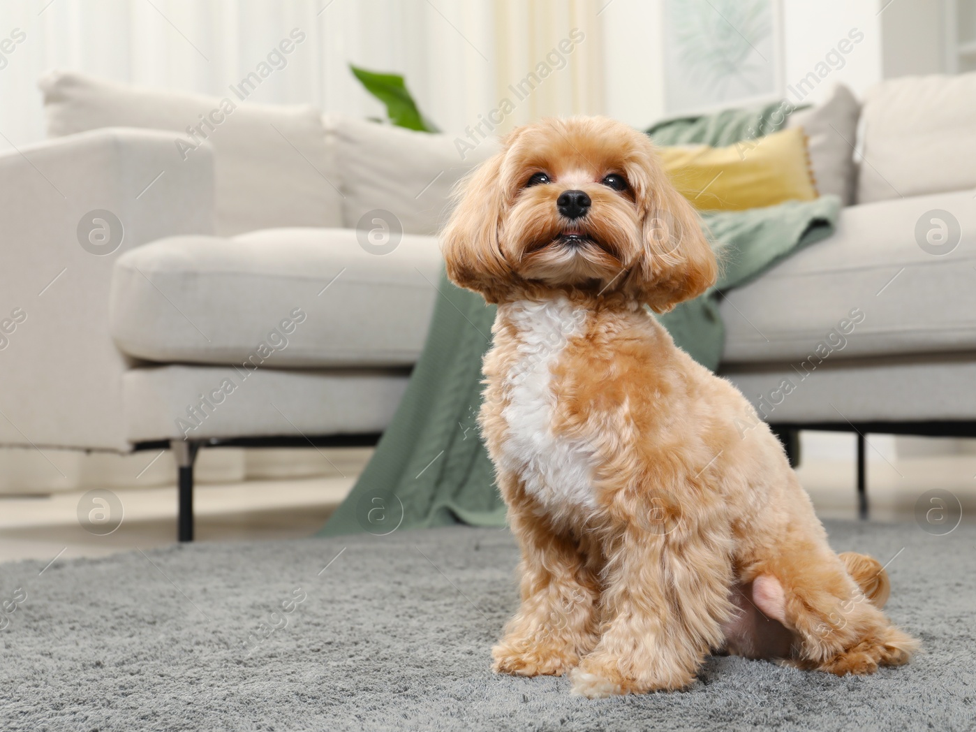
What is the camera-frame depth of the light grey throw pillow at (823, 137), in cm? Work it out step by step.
Opposite edges: (809, 108), (853, 203)
Real size across the line of sight ≈ 32.8 cm
Size in the image = √((853 - 809)² + (203 - 108)²) = 105 px
Focal length ≈ 980 px
Distance = focal length · real size / size in the image = 980 · 32.8 / 105 = 306.1 cm
